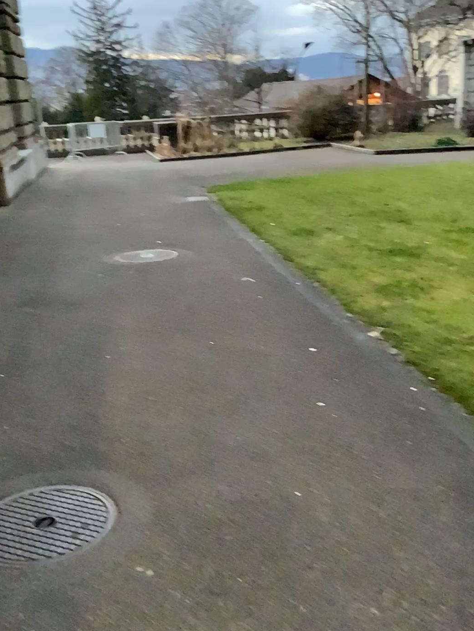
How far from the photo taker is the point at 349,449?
126 inches

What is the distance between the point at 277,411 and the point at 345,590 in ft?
4.51

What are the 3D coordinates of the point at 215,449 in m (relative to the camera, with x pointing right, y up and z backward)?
(-0.10, -0.60, -3.26)

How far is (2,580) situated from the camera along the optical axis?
7.96ft

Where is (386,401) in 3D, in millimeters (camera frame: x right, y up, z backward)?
(751, -433, -3682)

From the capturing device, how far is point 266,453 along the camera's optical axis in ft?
10.5

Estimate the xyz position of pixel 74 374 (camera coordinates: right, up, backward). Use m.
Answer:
(-0.93, -0.34, -4.19)

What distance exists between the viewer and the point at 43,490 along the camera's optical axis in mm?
2964

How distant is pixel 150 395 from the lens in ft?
12.7

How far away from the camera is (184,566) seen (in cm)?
246

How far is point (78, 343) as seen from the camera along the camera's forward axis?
4716mm

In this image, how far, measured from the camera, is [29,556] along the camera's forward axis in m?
2.56

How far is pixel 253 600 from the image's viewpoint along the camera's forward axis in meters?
2.27
